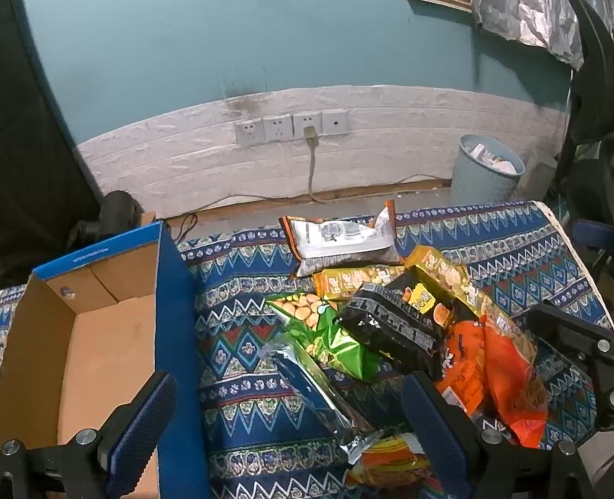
The surface at <331, 248> is it farther from camera than the patterned cloth near <487, 242>?
[a] Yes
[b] No
[b]
How much greater is the camera distance to the surface at <130, 319> than to the green bag near <330, 336>?
[a] 7.8 cm
[b] 4.5 cm
[c] 2.5 cm
[a]
nearer the camera? the surface at <517, 429> or the surface at <438, 297>
[a] the surface at <517, 429>
[b] the surface at <438, 297>
[a]
For this image, determine the depth of the surface at <305, 349>.
[a] 30.1 cm
[b] 54.3 cm
[c] 9.3 cm
[d] 16.7 cm
[a]
Is the surface at <128, 465> nearer to the camera than the surface at <104, 390>, or the other way round?
[a] the surface at <128, 465>
[b] the surface at <104, 390>
[a]
What is the true 3D distance from the green bag near <330, 336> to the surface at <104, 390>?
[a] 6.6 cm
[b] 13.8 cm
[c] 3.2 cm
[d] 29.0 cm
[d]
how far the surface at <128, 465> from the patterned cloth near <487, 242>
[a] 100.2 cm
[b] 385.6 cm
[c] 51.1 cm
[d] 196.6 cm
[c]
Based on this photo, what's the distance between the surface at <517, 429> and the surface at <130, 319>?
[a] 12.9 cm
[b] 49.5 cm
[c] 25.3 cm
[d] 96.8 cm
[b]
